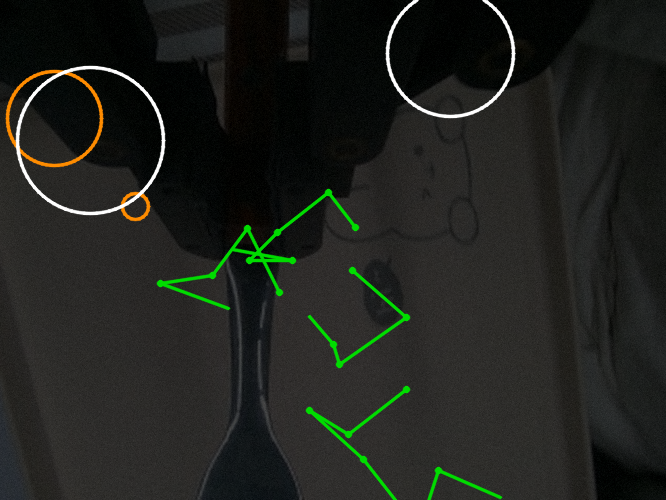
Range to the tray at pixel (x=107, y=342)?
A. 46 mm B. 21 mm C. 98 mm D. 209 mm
D
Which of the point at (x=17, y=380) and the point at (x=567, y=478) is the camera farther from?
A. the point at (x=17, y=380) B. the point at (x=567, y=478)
B
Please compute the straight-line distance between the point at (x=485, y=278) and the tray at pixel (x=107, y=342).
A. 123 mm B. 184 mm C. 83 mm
B
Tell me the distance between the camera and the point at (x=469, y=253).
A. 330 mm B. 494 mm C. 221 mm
C
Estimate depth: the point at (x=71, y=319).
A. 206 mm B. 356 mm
A
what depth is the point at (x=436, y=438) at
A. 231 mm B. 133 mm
A
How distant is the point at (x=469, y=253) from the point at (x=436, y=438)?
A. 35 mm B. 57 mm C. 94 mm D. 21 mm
C
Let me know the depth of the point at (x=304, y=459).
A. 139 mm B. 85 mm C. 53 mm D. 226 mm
D
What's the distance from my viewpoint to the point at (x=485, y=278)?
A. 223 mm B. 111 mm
A
